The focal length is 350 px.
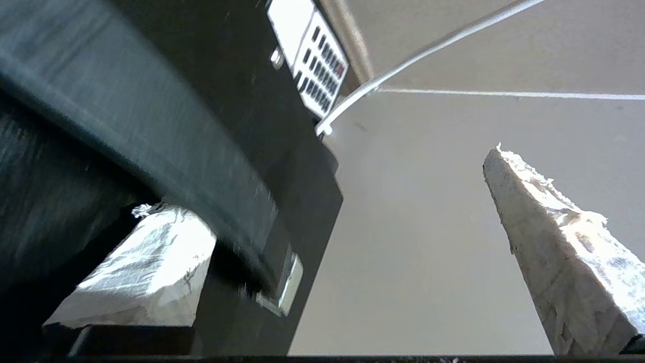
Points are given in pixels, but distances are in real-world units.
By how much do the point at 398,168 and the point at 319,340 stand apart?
10.61 inches

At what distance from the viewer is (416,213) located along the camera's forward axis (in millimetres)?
486

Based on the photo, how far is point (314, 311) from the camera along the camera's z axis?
0.491m

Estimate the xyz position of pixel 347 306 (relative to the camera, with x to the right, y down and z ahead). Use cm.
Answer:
(3.5, 17.5, 47.9)

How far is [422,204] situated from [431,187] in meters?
0.028

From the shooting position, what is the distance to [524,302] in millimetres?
389

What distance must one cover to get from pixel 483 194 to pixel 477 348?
19.0 cm

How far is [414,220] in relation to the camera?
484 mm

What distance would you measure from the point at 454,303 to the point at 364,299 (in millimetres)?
118

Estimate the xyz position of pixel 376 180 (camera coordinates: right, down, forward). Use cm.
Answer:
(8.2, -0.1, 51.9)

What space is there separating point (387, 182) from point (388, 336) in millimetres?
213

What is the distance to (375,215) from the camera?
19.97 inches

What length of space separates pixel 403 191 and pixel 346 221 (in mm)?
96

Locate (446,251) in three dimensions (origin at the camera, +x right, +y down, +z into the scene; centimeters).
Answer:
(16.6, 9.3, 45.6)

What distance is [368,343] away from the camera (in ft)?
1.492

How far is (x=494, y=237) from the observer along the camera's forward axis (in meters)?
0.429

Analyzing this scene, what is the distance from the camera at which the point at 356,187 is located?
531 mm

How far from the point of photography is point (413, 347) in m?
0.432
